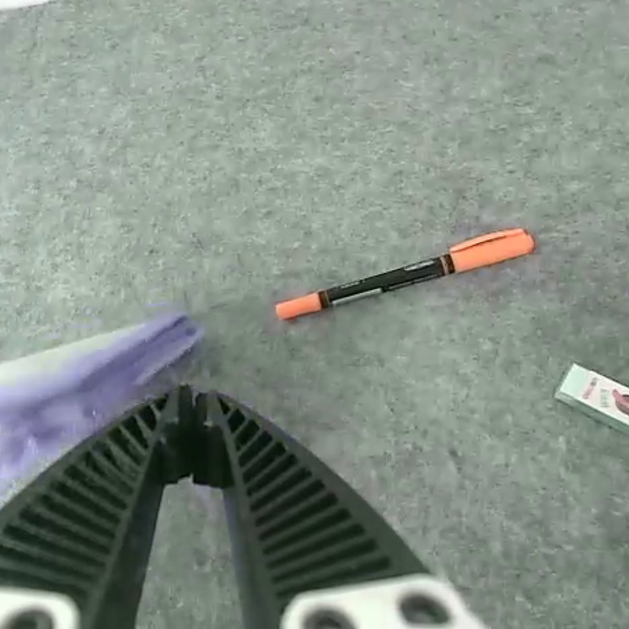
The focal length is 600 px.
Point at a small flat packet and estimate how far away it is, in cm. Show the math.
Position in the image: (608, 402)
Endpoints: (606, 422), (623, 385)
Span in the image = sqrt((623 - 606)**2 + (422 - 385)**2) = 41 px
Physical span ~ 1.9 cm
Distance from the camera = focal length * physical span / span in the image = 600 * 1.9 / 41 = 27.8 cm
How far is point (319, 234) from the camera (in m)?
0.364
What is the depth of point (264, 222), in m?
0.377
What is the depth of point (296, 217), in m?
0.373
